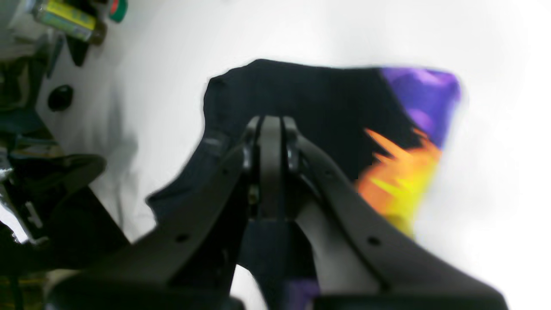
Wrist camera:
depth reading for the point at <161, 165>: 13.1 inches.
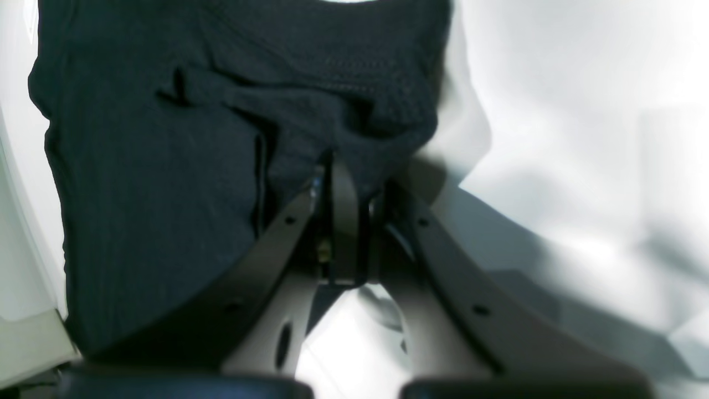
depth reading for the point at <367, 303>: 5.1 inches.
